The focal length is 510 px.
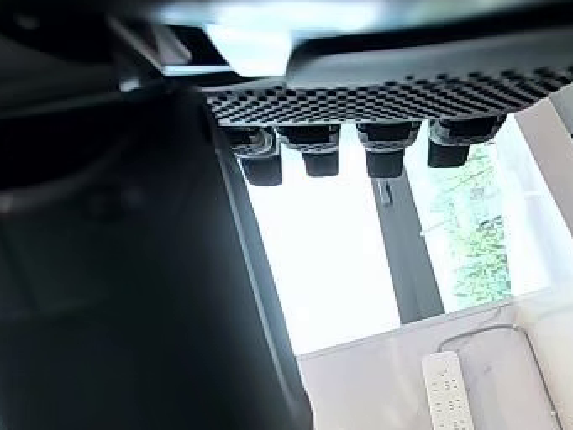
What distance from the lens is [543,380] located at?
2.788 feet

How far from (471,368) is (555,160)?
0.586 m

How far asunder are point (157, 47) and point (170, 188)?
2.0cm

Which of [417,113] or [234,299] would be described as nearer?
[234,299]

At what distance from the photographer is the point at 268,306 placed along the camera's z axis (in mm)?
67

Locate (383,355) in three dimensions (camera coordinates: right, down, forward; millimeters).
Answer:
(202, 290, 1018)

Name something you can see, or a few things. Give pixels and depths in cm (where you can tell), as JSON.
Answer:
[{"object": "white power strip", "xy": [452, 409], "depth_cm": 86.5}, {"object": "countertop", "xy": [555, 370]}]

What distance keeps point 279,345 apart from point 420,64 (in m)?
0.043

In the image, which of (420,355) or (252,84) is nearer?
(252,84)

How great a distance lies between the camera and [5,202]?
0.163 feet

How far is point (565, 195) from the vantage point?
17.08 inches

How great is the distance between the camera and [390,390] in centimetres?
96.4

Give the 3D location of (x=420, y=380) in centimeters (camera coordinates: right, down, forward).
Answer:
(26.4, 32.3, 95.0)

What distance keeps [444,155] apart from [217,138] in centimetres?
9.2

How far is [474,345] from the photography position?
0.948 m

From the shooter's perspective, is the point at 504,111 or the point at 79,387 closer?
the point at 79,387

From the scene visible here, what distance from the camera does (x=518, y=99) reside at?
8.5 centimetres

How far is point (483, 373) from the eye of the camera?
35.64 inches
